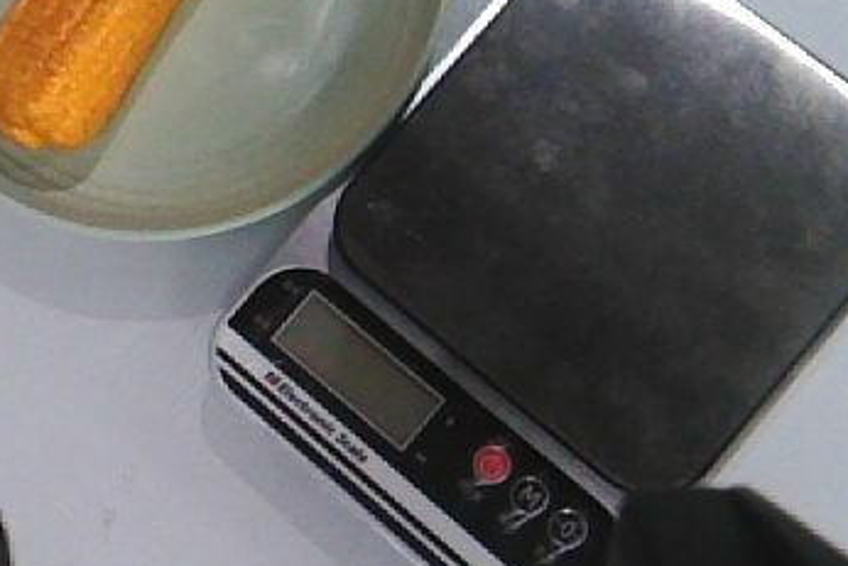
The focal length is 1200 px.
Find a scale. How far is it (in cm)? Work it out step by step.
Pixel: (628, 199)
Endpoints: (370, 512), (771, 27)
Size in pixels = sqrt((771 - 370)^2 + (512 - 27)^2) = 629 px
Real size: about 19.3 cm
Distance from the camera = focal length * real size / size in pixels = 1200 * 19.3 / 629 = 36.8 cm
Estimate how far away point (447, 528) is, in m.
0.367
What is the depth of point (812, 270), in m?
0.359
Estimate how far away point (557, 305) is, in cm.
36.3
